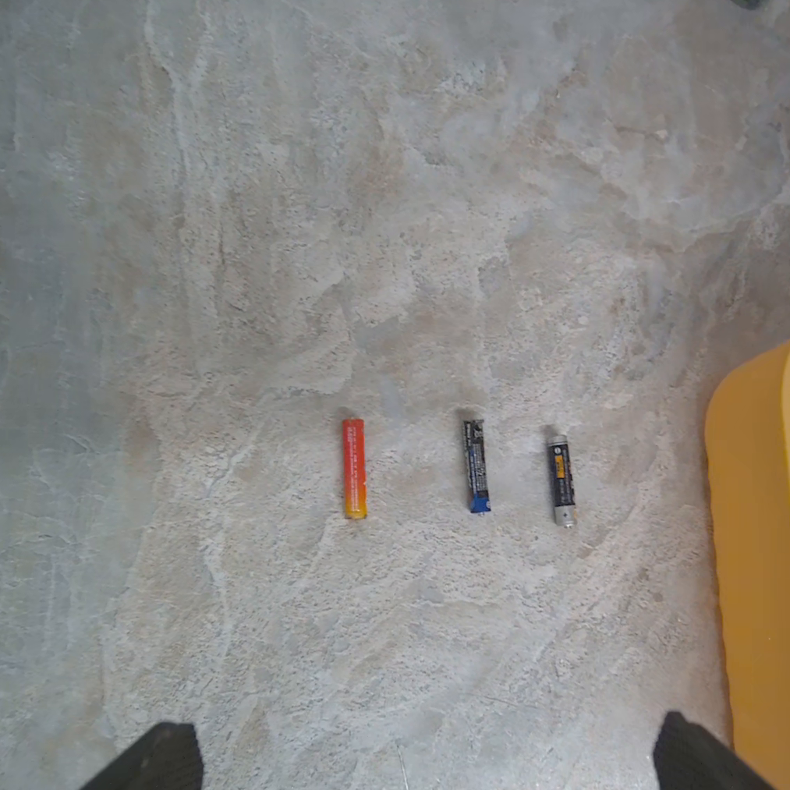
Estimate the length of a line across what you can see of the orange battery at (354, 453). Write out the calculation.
Physical size ~ 4.2 cm
Opposite edges: (353, 419), (356, 518)
Size in the image = sqrt((356 - 353)**2 + (518 - 419)**2) = 99 px
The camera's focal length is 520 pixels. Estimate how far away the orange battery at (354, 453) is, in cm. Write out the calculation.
Depth = focal length * physical size / size in the image = 520 * 4.2 / 99 = 22.1 cm
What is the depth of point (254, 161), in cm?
24.8
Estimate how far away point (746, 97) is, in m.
0.313
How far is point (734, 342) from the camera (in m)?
0.294
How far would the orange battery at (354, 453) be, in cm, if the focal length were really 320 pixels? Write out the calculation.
Depth = focal length * physical size / size in the image = 320 * 4.2 / 99 = 13.6 cm
